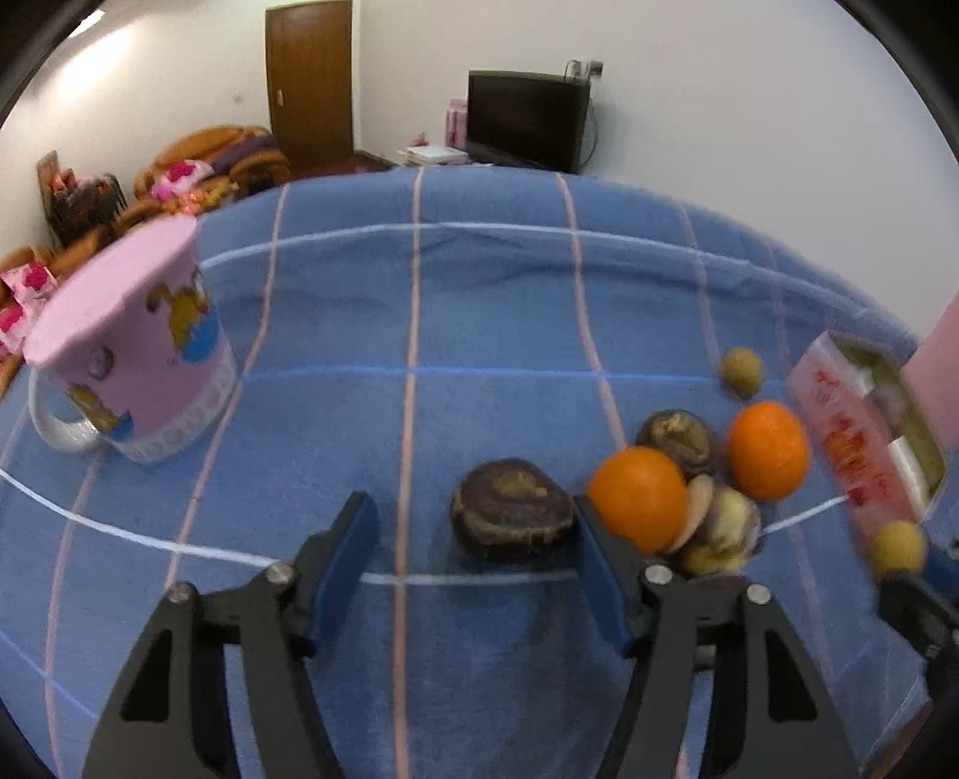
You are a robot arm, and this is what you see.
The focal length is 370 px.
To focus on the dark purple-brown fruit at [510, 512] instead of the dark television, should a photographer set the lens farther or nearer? nearer
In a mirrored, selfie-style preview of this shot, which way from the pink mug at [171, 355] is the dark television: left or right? left
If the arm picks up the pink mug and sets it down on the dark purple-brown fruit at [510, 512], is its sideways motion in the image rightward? yes
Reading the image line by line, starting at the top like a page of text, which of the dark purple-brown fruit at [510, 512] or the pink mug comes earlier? the pink mug
